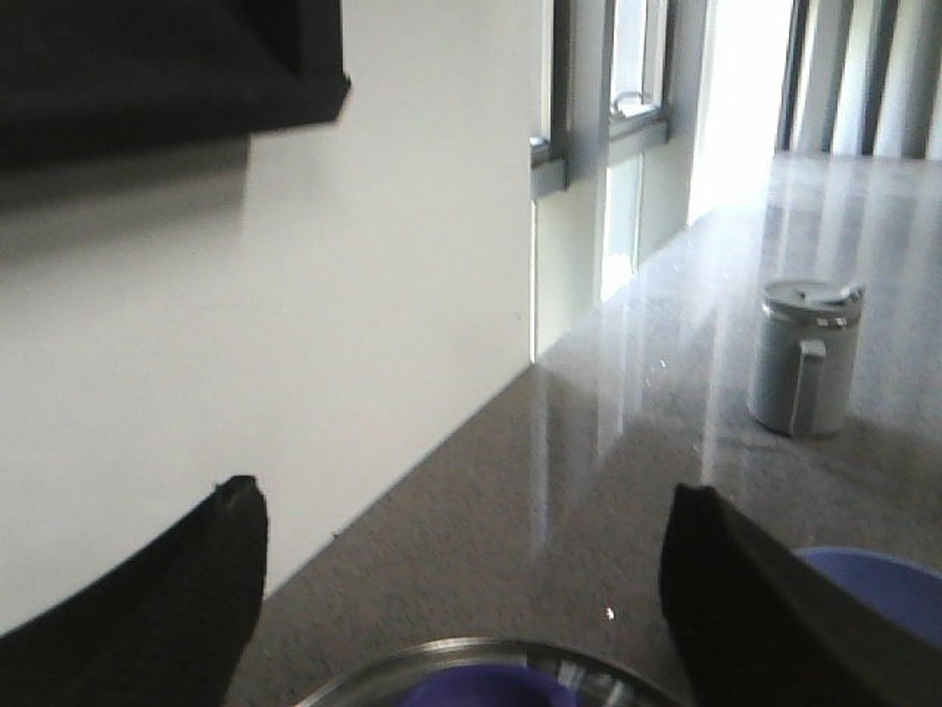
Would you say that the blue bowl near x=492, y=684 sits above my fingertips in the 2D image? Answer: no
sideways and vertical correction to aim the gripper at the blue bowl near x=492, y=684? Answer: right: 0.9 centimetres, down: 13.0 centimetres
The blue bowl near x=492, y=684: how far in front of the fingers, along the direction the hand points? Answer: roughly 9.3 centimetres
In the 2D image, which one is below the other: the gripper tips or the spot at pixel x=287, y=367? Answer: the gripper tips
